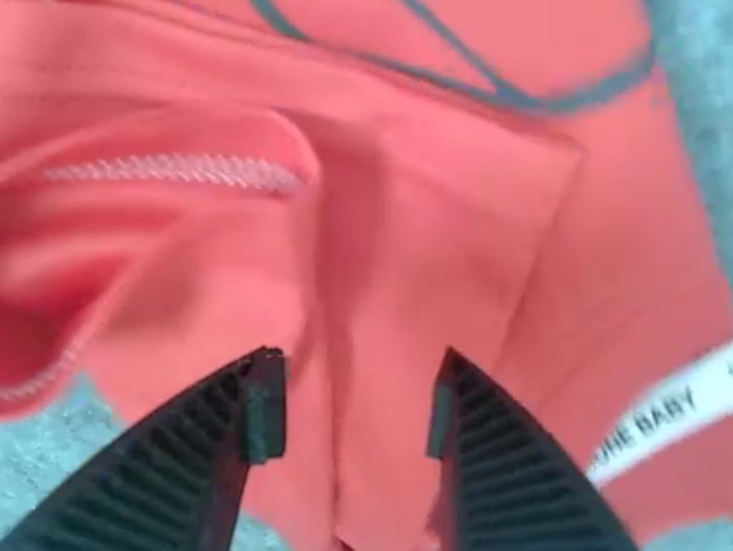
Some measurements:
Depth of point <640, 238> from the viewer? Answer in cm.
13.2 centimetres.
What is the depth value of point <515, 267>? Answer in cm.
13.9 centimetres.
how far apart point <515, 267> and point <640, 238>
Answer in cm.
2.2 centimetres.
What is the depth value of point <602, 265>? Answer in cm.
13.5 centimetres.
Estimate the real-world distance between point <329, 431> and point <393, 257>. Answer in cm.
4.3 centimetres.
